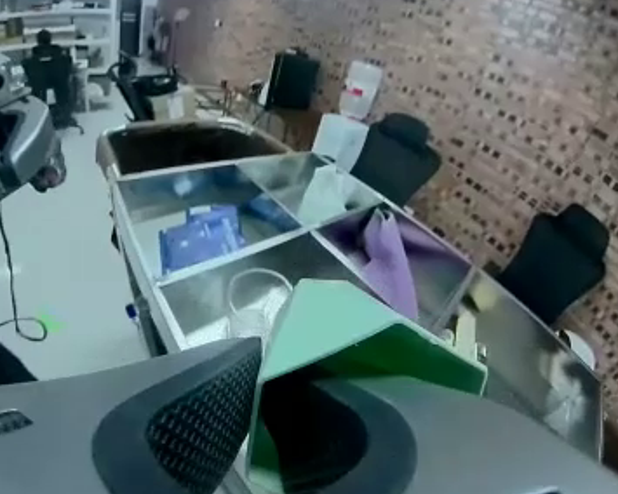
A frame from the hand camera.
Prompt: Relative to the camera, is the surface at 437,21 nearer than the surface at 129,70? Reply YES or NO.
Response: NO

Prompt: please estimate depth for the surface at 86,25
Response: Depth: 11.4 feet.

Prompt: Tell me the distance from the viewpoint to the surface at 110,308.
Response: Estimated at 6.3 feet.

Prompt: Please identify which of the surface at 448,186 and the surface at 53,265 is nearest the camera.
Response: The surface at 53,265 is closer to the camera.

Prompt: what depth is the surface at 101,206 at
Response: About 8.7 feet from the camera.

